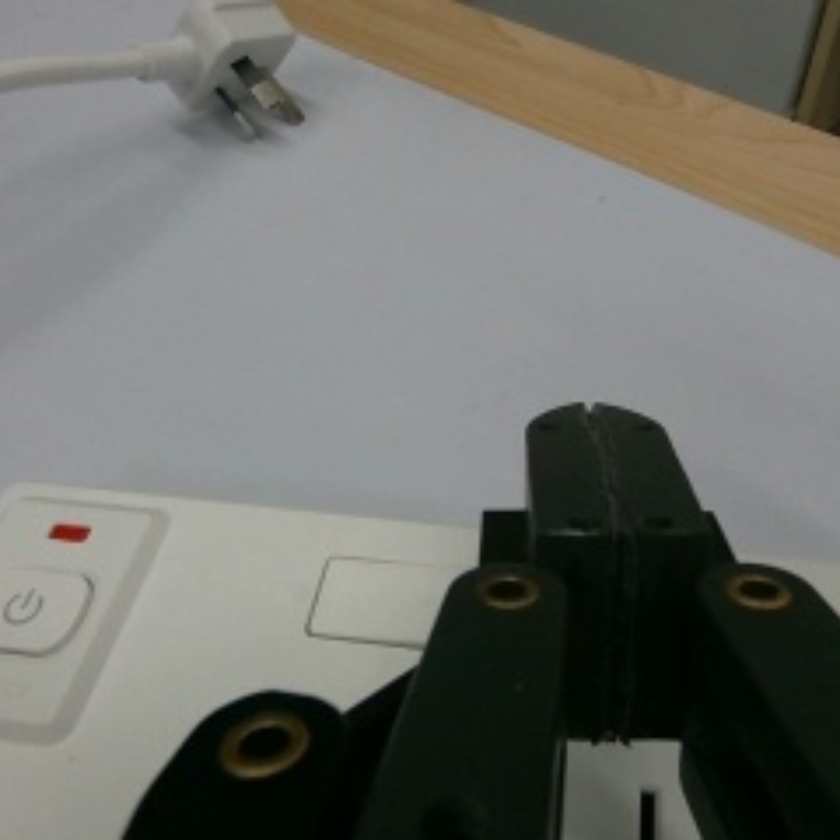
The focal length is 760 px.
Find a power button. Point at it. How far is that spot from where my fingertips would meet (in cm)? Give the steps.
Where the fingertips would meet: at (583, 463), depth: about 11.2 cm
Power button: at (26, 603), depth: about 11.7 cm
Ahead = object depth - fingertip depth = 11.7 - 11.2 = 0.5 cm
Right of the fingertips: about -8.6 cm
Down from the fingertips: about 2.2 cm
Straight-line distance = sqrt(ahead^2 + right^2 + down^2) = sqrt(0.5^2 + (-8.6)^2 + 2.2^2) = 8.9 cm
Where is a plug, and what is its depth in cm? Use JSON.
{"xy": [222, 78], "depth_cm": 23.9}
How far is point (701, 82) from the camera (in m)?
1.313
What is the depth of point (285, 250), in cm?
21.4
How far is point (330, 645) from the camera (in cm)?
11.4
